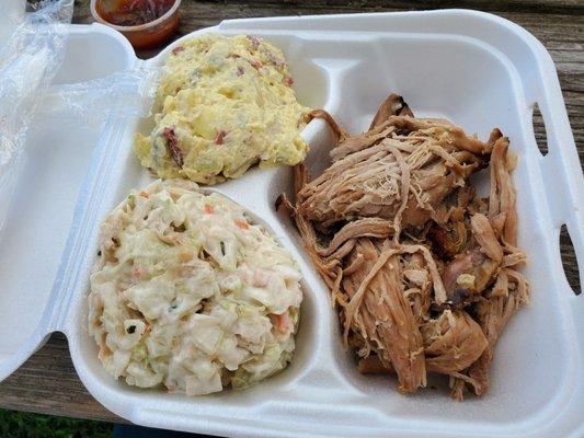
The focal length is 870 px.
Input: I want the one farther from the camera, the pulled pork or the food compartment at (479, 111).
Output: food compartment
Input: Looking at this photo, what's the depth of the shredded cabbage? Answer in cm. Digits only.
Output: 37
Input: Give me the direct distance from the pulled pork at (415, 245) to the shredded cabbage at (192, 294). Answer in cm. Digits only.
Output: 11
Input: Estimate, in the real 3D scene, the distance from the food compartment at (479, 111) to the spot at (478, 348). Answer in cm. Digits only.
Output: 15
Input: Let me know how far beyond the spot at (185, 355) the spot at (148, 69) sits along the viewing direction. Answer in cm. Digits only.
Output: 9
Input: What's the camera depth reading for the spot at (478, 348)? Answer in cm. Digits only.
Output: 39
